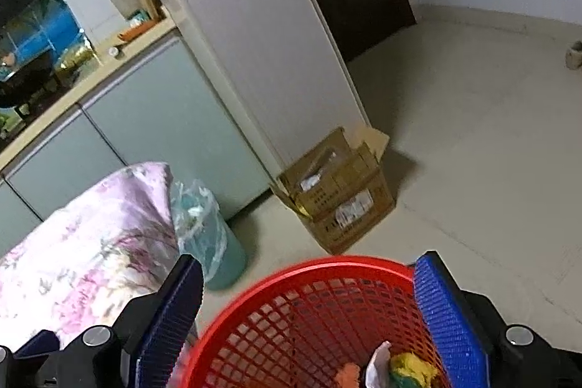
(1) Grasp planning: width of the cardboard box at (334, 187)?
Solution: roughly 30.2cm
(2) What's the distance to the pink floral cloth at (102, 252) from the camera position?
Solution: roughly 38.7cm
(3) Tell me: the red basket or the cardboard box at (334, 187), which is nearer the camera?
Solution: the red basket
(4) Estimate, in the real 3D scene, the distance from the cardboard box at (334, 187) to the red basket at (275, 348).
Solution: roughly 76.0cm
